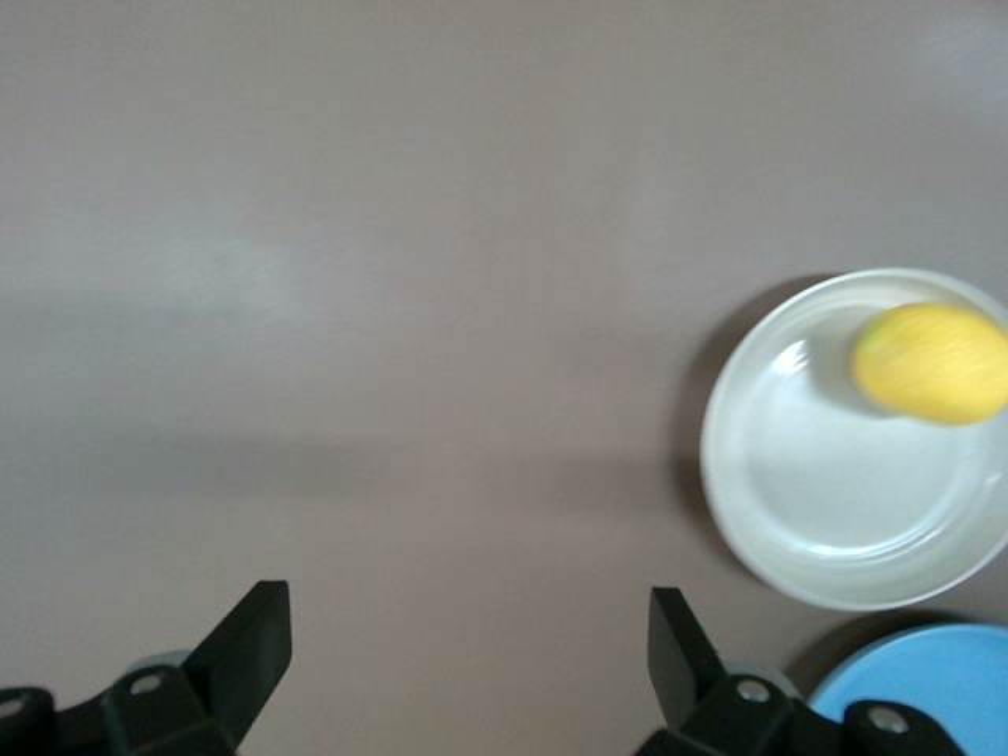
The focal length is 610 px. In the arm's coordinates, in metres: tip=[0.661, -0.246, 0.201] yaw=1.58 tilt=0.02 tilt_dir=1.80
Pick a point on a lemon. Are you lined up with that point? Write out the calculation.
Lemon: pixel (930, 361)
Going straight down, the gripper lands at: (485, 460)
Error right in the picture ~ 0.222 m
Error up in the picture ~ 0.058 m
Picture right, in the arm's axes = (cos(yaw), sin(yaw)) = (cos(1.58), sin(1.58)) = (-0.009, 1.000)
Picture up, in the arm's axes = (-sin(yaw), cos(yaw)) = (-1.000, -0.009)
Move = error right * picture right + error up * picture up = 0.222 * (-0.009, 1.000) + 0.058 * (-1.000, -0.009) = (-0.060, 0.221) m
New position = tip + move = (0.661, -0.246) + (-0.060, 0.221) = (0.601, -0.025) m
Length of the move = sqrt((-0.060)**2 + 0.221**2) = 0.229 m
Lined up (within 0.02 m)? 0.229 >= 0.02, so no
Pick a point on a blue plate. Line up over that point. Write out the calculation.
Blue plate: pixel (947, 670)
Going straight down, the gripper lands at: (485, 460)
Error right in the picture ~ 0.286 m
Error up in the picture ~ -0.140 m
Picture right, in the arm's axes = (cos(yaw), sin(yaw)) = (cos(1.58), sin(1.58)) = (-0.009, 1.000)
Picture up, in the arm's axes = (-sin(yaw), cos(yaw)) = (-1.000, -0.009)
Move = error right * picture right + error up * picture up = 0.286 * (-0.009, 1.000) + (-0.140) * (-1.000, -0.009) = (0.137, 0.287) m
New position = tip + move = (0.661, -0.246) + (0.137, 0.287) = (0.798, 0.041) m
Length of the move = sqrt(0.137**2 + 0.287**2) = 0.318 m
Already lined up (within 0.02 m)? 0.318 >= 0.02, so no
